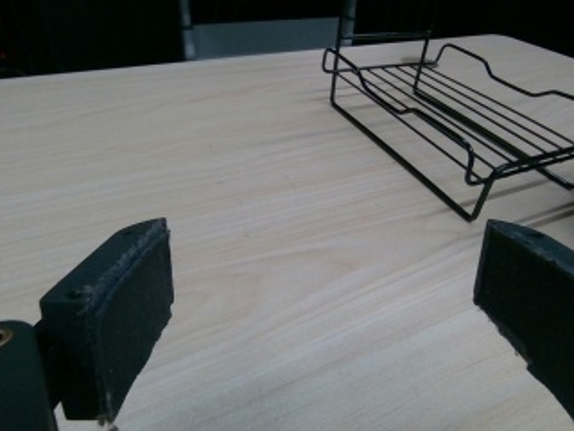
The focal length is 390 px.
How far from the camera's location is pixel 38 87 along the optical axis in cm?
39.9

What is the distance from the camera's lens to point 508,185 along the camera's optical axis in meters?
0.30

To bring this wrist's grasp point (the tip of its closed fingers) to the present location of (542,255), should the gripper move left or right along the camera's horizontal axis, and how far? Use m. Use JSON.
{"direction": "right", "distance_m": 0.041}

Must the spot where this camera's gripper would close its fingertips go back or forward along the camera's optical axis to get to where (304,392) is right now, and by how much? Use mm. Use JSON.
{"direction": "forward", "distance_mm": 58}

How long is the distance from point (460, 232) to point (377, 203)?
58 millimetres

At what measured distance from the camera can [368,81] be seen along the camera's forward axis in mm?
436

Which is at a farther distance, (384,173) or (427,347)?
(384,173)

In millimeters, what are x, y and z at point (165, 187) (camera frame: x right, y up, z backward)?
(-87, 20, -279)

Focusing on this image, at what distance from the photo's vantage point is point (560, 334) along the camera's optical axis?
0.07m

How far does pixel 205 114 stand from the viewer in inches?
14.48

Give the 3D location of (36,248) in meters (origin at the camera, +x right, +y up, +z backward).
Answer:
(-0.148, -0.020, -0.230)

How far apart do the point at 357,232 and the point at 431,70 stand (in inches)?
12.87

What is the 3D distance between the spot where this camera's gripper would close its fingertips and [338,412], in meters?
0.09

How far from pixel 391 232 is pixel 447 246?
0.117 ft

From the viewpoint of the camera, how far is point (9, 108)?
361 mm

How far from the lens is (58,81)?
1.341 feet

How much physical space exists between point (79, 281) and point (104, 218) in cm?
20.1

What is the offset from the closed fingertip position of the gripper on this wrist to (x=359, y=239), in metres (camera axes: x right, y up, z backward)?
(0.035, -0.008, -0.134)

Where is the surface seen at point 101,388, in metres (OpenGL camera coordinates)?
(-0.032, -0.030, -0.067)

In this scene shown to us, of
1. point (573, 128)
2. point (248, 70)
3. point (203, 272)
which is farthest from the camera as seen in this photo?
point (248, 70)

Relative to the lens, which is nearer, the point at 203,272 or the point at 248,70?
the point at 203,272

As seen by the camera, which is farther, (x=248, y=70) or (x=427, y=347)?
(x=248, y=70)

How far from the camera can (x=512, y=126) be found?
1.237 ft

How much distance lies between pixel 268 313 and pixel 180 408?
0.06 metres

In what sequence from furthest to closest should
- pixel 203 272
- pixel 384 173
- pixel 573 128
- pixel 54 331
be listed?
pixel 573 128, pixel 384 173, pixel 203 272, pixel 54 331

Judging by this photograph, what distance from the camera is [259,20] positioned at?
1509 mm

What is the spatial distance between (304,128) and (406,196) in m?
0.12
